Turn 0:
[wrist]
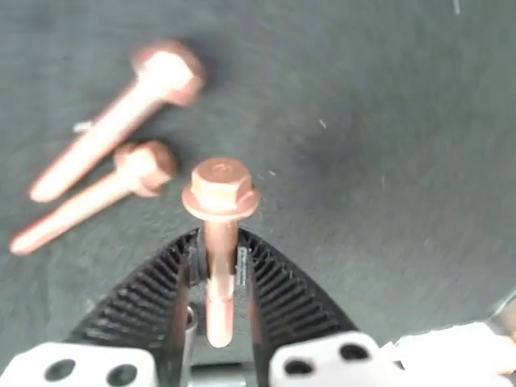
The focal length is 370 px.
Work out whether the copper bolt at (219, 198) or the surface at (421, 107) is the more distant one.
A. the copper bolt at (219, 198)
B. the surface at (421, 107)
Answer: B. the surface at (421, 107)
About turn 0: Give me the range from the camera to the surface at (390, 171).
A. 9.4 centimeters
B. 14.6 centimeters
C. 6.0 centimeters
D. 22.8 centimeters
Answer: B. 14.6 centimeters
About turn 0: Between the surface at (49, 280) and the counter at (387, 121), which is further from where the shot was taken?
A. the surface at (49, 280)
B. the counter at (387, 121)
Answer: A. the surface at (49, 280)
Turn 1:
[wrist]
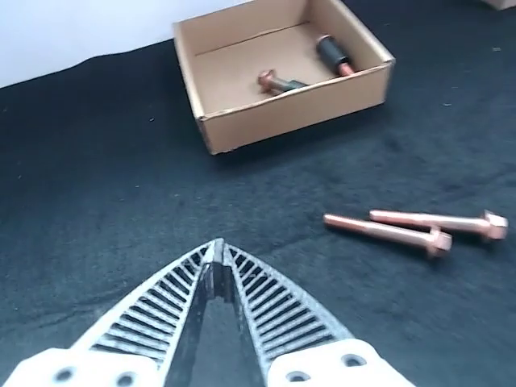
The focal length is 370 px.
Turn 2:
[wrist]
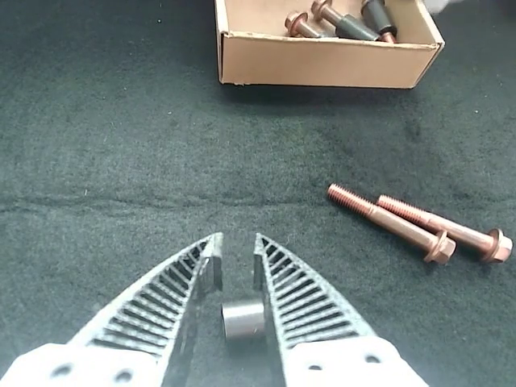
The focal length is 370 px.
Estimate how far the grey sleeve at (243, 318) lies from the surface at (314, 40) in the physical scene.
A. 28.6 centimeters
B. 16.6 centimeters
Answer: B. 16.6 centimeters
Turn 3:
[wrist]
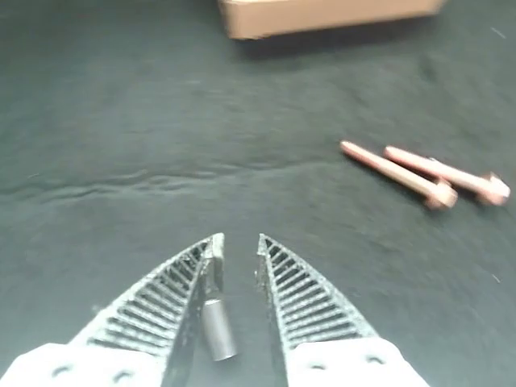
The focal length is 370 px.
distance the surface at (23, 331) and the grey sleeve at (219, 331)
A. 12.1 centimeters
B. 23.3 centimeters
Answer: A. 12.1 centimeters
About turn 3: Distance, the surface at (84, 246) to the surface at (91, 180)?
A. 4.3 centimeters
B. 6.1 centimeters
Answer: A. 4.3 centimeters
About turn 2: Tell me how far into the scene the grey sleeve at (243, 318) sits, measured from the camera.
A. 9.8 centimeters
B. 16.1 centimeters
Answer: B. 16.1 centimeters
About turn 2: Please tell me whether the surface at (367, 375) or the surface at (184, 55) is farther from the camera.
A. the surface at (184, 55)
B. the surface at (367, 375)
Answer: A. the surface at (184, 55)
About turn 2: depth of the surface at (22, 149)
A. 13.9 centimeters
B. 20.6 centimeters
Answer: B. 20.6 centimeters
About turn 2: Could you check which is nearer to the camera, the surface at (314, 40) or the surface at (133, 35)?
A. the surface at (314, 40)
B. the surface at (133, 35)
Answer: A. the surface at (314, 40)
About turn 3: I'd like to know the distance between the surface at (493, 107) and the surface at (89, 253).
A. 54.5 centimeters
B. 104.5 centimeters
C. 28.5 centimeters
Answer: C. 28.5 centimeters
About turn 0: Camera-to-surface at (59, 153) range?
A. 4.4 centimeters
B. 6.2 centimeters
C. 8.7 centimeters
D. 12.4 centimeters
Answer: D. 12.4 centimeters
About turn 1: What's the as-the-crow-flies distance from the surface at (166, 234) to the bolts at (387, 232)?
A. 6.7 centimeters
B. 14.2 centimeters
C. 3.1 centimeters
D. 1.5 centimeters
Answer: B. 14.2 centimeters
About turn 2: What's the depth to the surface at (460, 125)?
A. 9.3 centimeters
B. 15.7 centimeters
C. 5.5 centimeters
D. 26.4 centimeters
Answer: D. 26.4 centimeters
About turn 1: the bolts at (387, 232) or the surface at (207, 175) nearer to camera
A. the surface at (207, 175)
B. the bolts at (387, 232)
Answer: B. the bolts at (387, 232)
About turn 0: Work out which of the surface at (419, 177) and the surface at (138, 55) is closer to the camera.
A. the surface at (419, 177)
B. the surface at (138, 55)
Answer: B. the surface at (138, 55)
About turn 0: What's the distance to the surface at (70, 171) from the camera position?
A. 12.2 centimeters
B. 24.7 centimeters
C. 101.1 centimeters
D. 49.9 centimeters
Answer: A. 12.2 centimeters
